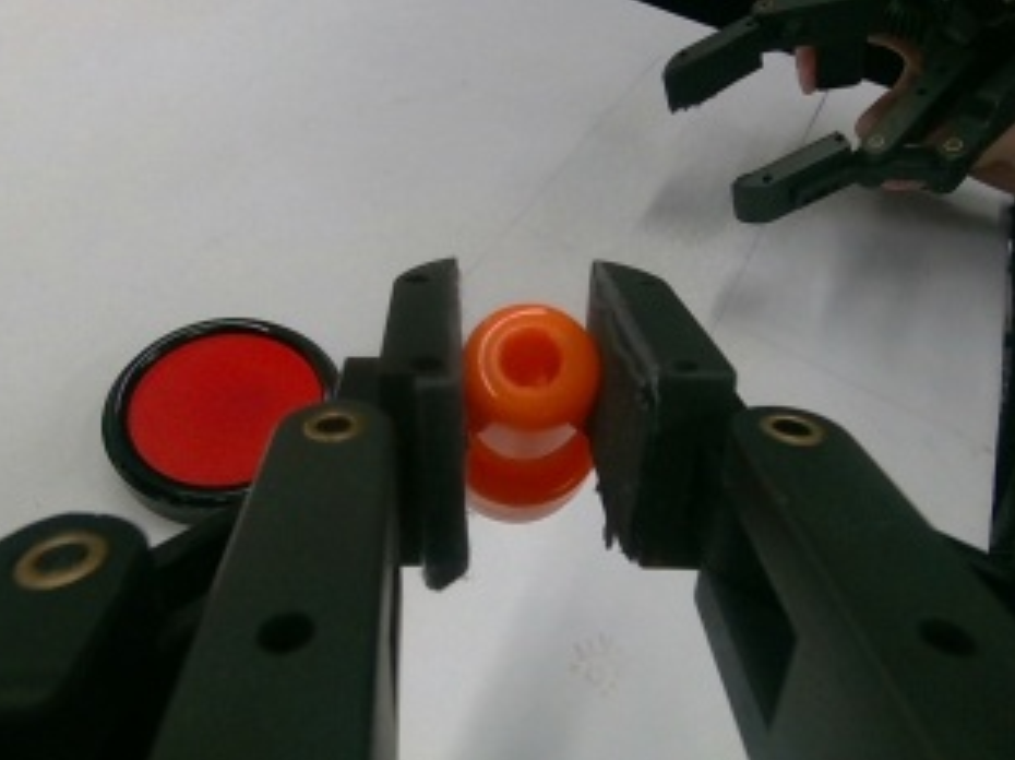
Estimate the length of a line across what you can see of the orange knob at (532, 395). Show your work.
Physical size: about 3.3 cm
Endpoints: (532, 306), (532, 519)
Apparent size = 519 - 306 = 213 px
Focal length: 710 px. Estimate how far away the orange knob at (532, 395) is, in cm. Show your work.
Depth = focal length * physical size / apparent size = 710 * 3.3 / 213 = 11.0 cm
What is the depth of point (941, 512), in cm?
23.7
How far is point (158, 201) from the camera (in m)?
0.276
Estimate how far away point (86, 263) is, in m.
0.252
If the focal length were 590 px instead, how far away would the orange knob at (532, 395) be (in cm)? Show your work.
Depth = focal length * physical size / apparent size = 590 * 3.3 / 213 = 9.1 cm
